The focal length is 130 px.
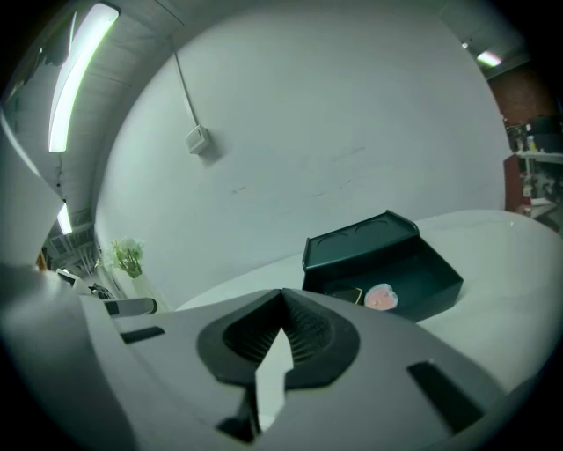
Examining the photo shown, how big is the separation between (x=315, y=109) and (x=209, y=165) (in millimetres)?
439

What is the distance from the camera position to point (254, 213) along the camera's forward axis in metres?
0.485

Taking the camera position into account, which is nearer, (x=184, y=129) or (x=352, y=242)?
(x=352, y=242)

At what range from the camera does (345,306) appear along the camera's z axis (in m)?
0.070

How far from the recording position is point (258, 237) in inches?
19.95

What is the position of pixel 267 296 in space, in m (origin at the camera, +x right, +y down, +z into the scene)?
(-0.010, 0.054, 0.091)

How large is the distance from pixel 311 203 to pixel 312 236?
11.7 centimetres

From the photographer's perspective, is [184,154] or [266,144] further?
[184,154]

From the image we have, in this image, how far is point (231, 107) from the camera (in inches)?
15.43

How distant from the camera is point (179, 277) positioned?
27.20 inches

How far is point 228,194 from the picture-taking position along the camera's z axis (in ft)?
1.588

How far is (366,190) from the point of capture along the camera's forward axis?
392 millimetres

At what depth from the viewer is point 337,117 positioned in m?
0.347

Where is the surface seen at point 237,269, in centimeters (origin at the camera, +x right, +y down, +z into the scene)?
(-19.5, 20.8, 56.7)

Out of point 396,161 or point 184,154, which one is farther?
point 184,154

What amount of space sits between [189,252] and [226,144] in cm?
55.0

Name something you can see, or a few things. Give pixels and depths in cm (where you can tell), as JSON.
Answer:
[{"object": "pink case", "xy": [380, 299], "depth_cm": 16.2}, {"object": "box", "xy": [413, 276]}, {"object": "compact", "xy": [349, 295], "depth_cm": 22.1}]

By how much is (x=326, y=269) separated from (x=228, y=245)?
42.9 centimetres
